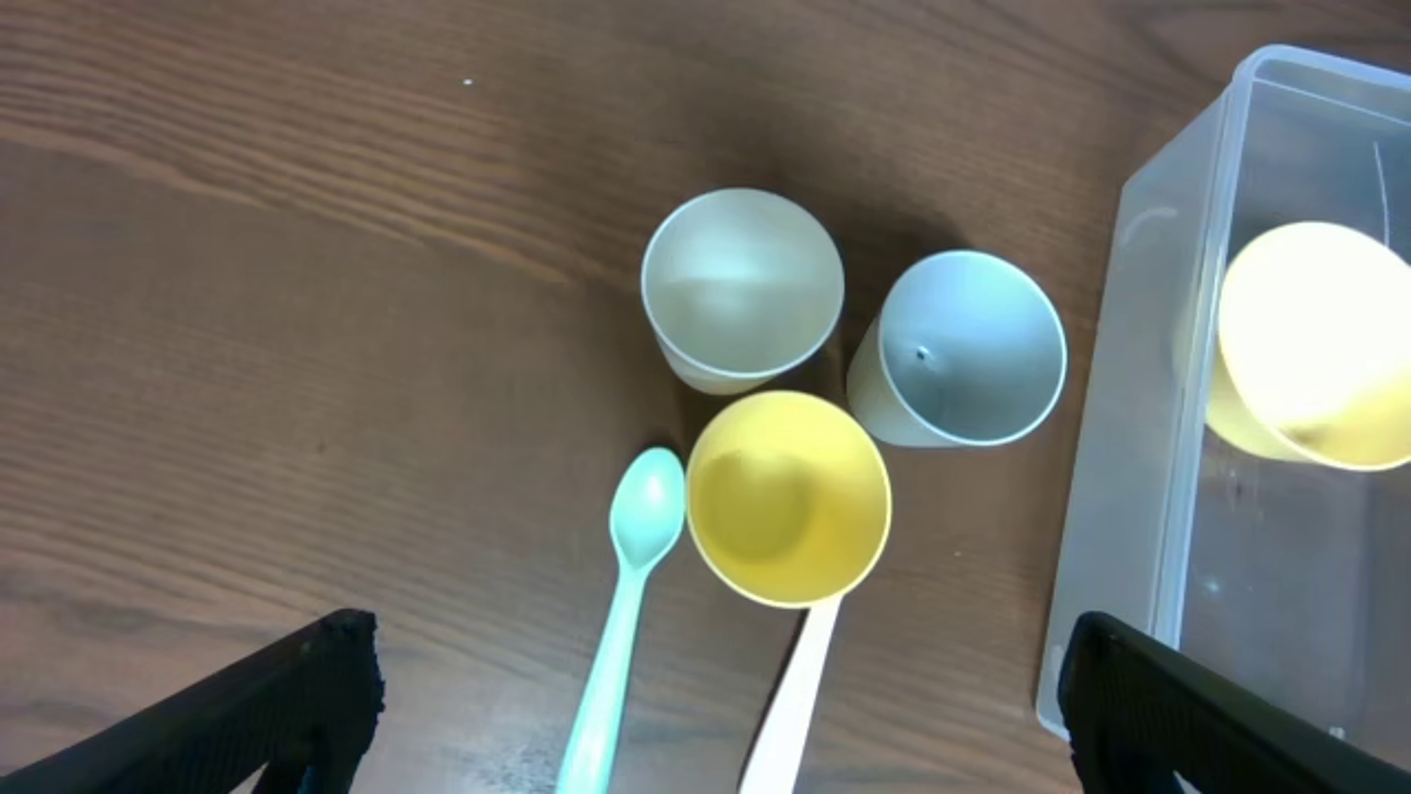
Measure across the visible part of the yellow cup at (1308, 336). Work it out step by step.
Physical size ≈ 11.0 cm
Endpoints: (1308, 223), (1308, 459)
Apparent size = 459 - 223 = 236 px
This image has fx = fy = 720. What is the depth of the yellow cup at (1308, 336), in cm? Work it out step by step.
Distance from the camera = focal length * physical size / apparent size = 720 * 11.0 / 236 = 33.6 cm
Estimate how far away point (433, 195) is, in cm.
35.6
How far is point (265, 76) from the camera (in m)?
0.360
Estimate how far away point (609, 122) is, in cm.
37.3
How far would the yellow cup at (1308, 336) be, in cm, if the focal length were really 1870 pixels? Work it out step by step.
Distance from the camera = focal length * physical size / apparent size = 1870 * 11.0 / 236 = 87.2 cm
